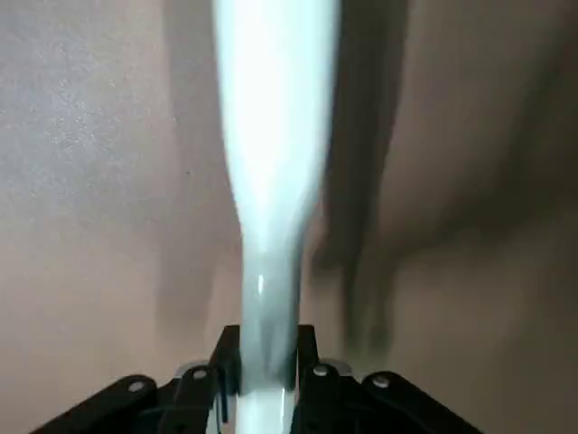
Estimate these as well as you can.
Question: Does the camera see the point at (359, 190) from a shorter distance than the point at (436, 44)?
Answer: nope

Question: Does the camera see the point at (514, 208) from a shorter distance than the point at (478, 353)?
Answer: yep

Question: Estimate the camera's range to the point at (485, 218).
Answer: 18.9 centimeters

Question: How far away from the viewer does the point at (486, 189) sit?
Answer: 18.3 centimeters

Question: Need depth of the point at (433, 291) from the camera.
Answer: 20.8 centimeters

Question: Please determine how far apart the point at (433, 291) and the point at (478, 353) are.
Answer: 6.0 centimeters

